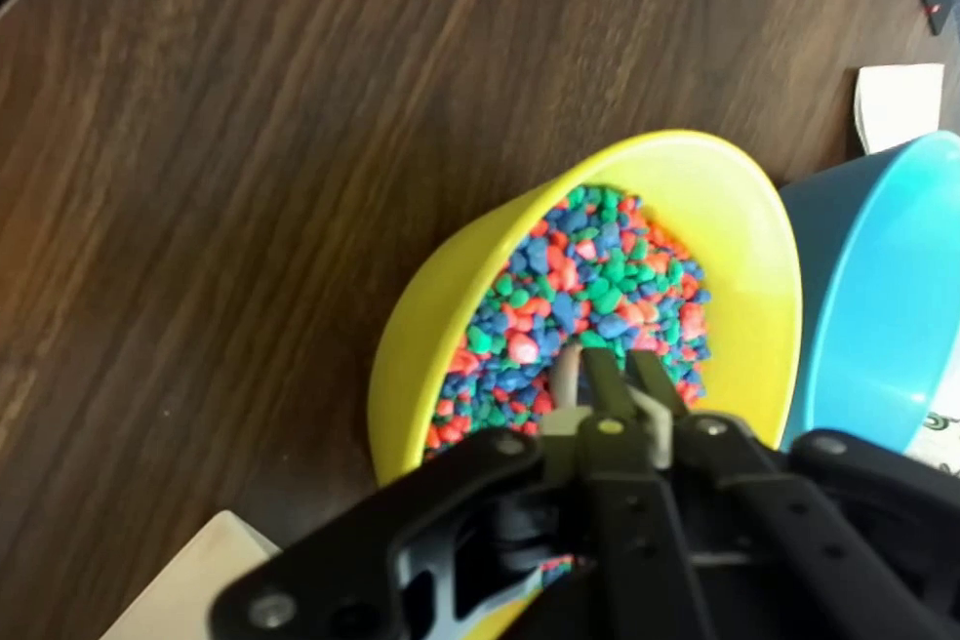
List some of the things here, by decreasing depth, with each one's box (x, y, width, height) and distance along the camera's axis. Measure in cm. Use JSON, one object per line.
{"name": "white paper napkin", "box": [855, 63, 88, 91], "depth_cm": 41.1}
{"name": "colorful gravel", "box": [425, 185, 285, 270], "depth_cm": 21.8}

